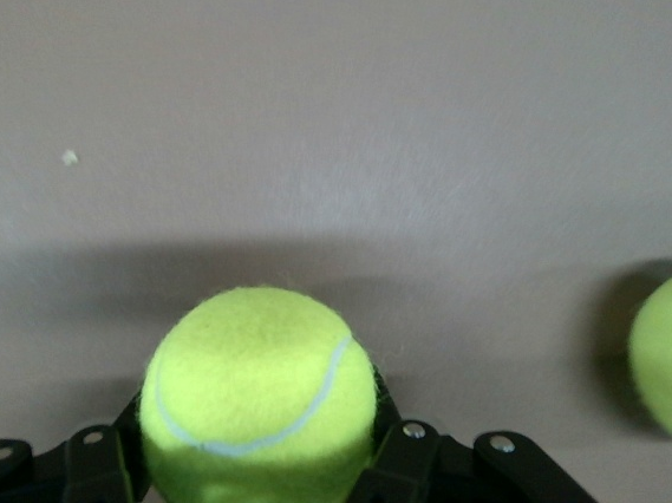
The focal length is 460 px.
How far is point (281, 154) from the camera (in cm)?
17.6
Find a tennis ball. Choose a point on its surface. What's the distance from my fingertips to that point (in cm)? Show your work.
Where the fingertips would meet: at (266, 387), depth ≈ 16.4 cm
Tennis ball: at (259, 402), depth ≈ 10.6 cm
Ahead = object depth - fingertip depth = 10.6 - 16.4 = -5.8 cm
Right of the fingertips ≈ 0.2 cm
Down from the fingertips ≈ -1.8 cm
Distance = √(ahead² + right² + down²) = √((-5.8)² + 0.2² + (-1.8)²) = 6.1 cm
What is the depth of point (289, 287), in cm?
17.5
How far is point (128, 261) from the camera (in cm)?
17.5
